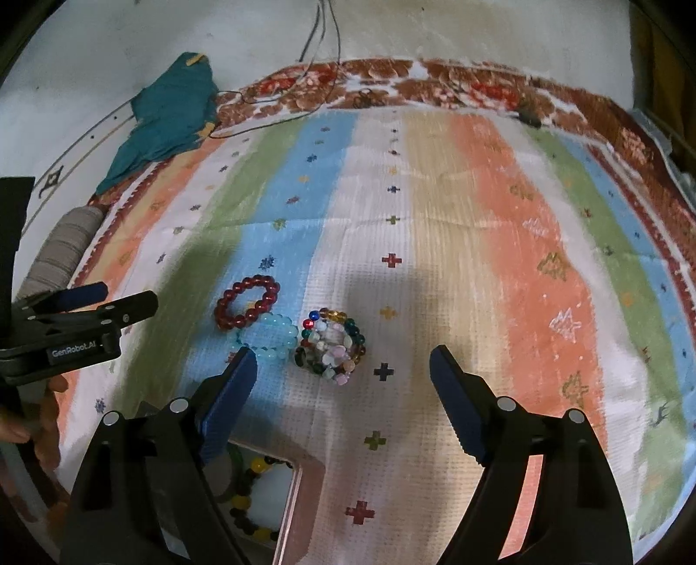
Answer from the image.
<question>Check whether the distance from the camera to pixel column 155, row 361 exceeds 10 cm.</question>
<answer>yep</answer>
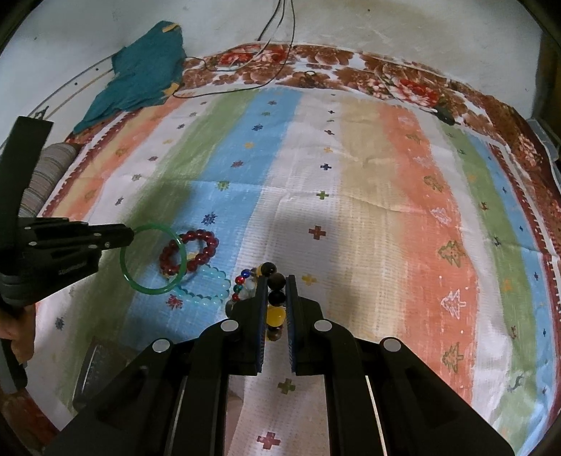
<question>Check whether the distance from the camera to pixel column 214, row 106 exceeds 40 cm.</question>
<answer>yep</answer>
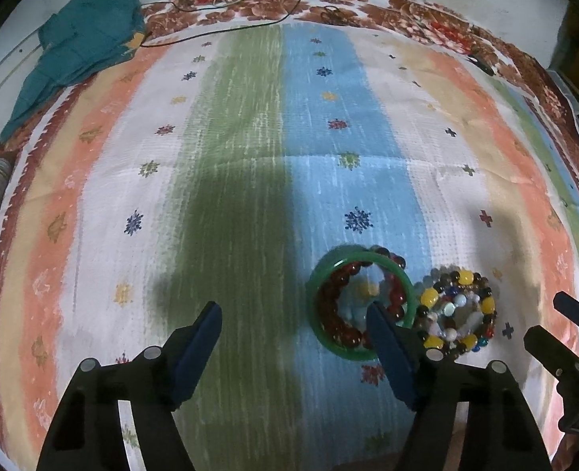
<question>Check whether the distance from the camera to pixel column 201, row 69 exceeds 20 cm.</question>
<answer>yep</answer>
